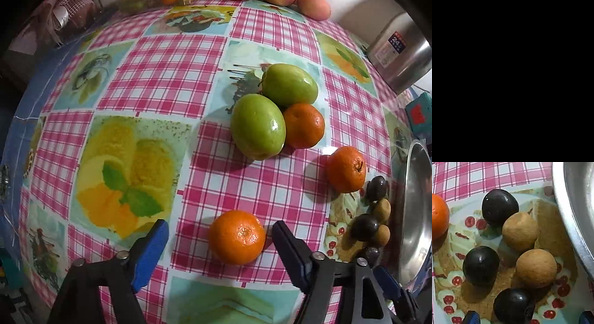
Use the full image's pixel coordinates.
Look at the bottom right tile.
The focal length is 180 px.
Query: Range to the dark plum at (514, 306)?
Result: 0.108 metres
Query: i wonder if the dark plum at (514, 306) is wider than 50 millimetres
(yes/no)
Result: no
